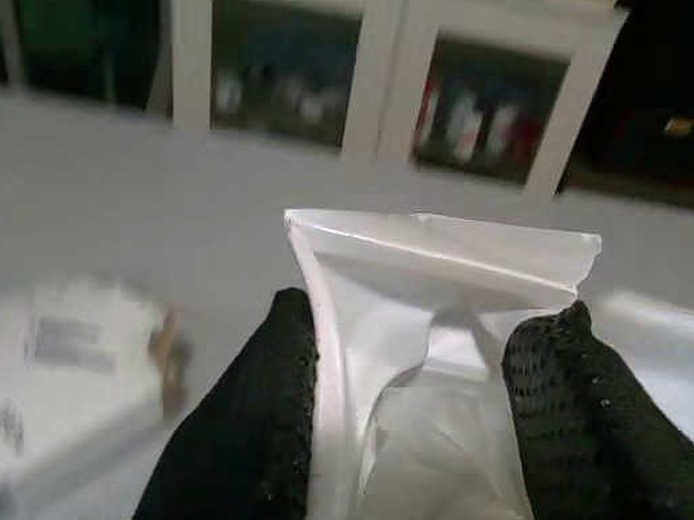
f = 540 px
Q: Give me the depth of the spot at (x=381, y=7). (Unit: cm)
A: Relative to the camera, the spot at (x=381, y=7) sits at a depth of 85 cm.
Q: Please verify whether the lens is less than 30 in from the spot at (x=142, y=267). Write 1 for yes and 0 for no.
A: 1
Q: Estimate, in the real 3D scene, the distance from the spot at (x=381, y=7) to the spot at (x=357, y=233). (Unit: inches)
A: The segment joining the spot at (x=381, y=7) and the spot at (x=357, y=233) has a length of 34 in.
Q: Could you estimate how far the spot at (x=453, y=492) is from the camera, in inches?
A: The spot at (x=453, y=492) is at a depth of 4 in.
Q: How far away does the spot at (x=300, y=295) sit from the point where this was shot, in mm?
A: The distance between the lens and the spot at (x=300, y=295) is 89 mm.
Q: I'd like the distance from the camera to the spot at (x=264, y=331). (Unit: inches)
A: In camera coordinates, the spot at (x=264, y=331) has a depth of 3 in.
